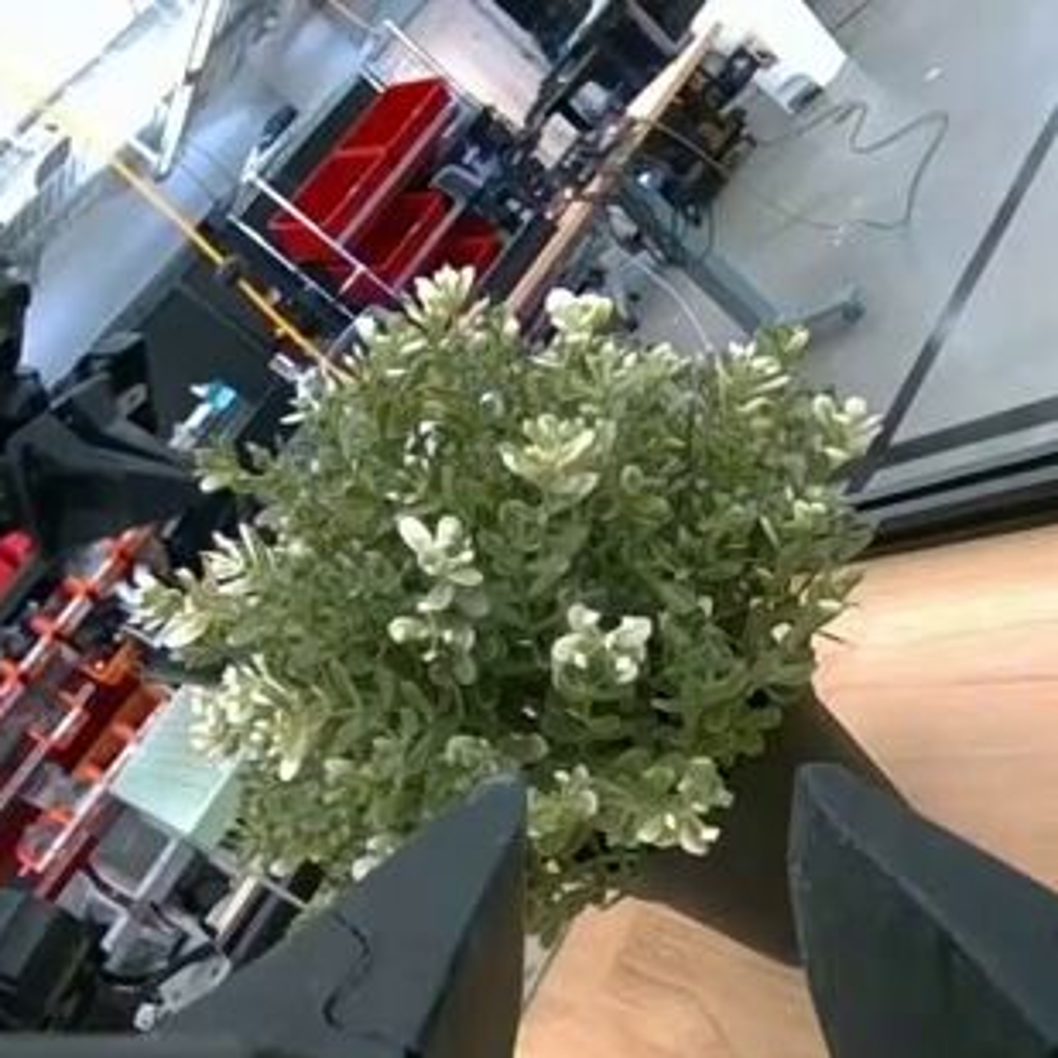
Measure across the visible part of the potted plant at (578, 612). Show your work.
Physical size: about 14.5 cm
Edge pixels: (259, 527), (808, 673)
Size in the image = sqrt((808 - 259)^2 + (673 - 527)^2) = 568 px
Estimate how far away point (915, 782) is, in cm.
35.2
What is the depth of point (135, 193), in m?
3.65
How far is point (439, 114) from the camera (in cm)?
359.2
